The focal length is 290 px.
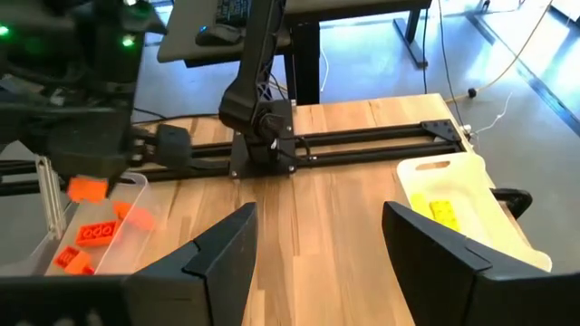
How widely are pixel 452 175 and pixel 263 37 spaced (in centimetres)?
37.7

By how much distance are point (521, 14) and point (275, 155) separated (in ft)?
10.348

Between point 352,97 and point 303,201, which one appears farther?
point 352,97

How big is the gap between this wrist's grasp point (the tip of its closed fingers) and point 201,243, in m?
0.050

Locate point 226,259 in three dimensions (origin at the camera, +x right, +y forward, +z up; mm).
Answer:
(-16, 69, -23)

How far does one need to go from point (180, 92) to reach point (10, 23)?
80.72 inches

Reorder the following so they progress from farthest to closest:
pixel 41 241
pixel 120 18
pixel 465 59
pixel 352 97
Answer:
1. pixel 465 59
2. pixel 352 97
3. pixel 41 241
4. pixel 120 18

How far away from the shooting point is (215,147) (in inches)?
23.64

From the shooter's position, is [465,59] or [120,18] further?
[465,59]

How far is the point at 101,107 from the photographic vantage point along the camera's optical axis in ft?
0.851

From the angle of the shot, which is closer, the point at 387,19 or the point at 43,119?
the point at 43,119

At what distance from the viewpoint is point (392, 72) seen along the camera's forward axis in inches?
85.24

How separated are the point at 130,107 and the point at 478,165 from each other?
0.482 m

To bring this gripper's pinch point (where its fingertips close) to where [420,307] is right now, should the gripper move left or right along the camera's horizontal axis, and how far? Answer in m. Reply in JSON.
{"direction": "right", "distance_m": 0.024}

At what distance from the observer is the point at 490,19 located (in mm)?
2549

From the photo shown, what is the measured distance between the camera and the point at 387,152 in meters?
0.565

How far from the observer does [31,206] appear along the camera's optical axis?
1.842ft

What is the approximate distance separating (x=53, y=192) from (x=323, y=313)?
0.500 m

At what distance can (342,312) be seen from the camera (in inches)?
15.96

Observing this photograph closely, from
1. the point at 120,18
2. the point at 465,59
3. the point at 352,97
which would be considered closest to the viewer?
the point at 120,18

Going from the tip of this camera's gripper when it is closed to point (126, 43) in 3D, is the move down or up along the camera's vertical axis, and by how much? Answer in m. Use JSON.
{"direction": "up", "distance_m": 0.117}

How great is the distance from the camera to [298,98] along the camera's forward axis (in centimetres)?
89.6

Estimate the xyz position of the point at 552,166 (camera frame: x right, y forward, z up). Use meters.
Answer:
(1.387, 1.568, -0.014)

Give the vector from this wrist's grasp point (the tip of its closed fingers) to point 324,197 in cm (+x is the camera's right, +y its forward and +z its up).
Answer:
(4.3, 41.8, -4.3)

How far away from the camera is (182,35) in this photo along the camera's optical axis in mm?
814

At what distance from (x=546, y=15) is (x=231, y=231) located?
3573 millimetres

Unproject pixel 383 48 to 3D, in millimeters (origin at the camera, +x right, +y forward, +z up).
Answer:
(720, 2379, 936)
